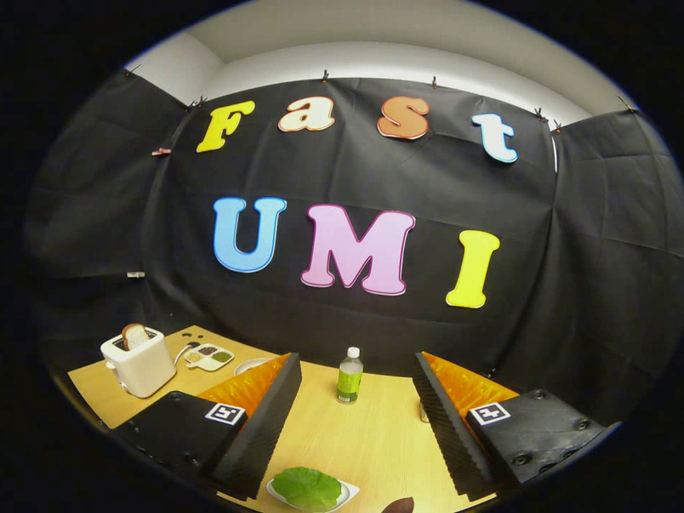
For the white divided dish @ (209, 356) and the small bottle @ (350, 375), which is farther from the camera? Return JSON.
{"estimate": "white divided dish"}
I need to know: is the surface at (551, 260) over 10 inches from the camera? Return JSON.
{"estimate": true}
How far is the surface at (551, 260) located from the white divided dish @ (209, 356)? Report lengths in inches. Return JSON.
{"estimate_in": 55.2}
need distance the surface at (360, 435) to the small bottle @ (350, 375)
Report lengths in inches. Return JSON.
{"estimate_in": 7.7}
Can you estimate how far the surface at (337, 256) is from the surface at (395, 182)? Report lengths in inches. Return JSON.
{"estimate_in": 14.4}
how far away is the surface at (395, 182) from the camera in this shot
Report lengths in inches. Return JSON.
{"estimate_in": 30.1}
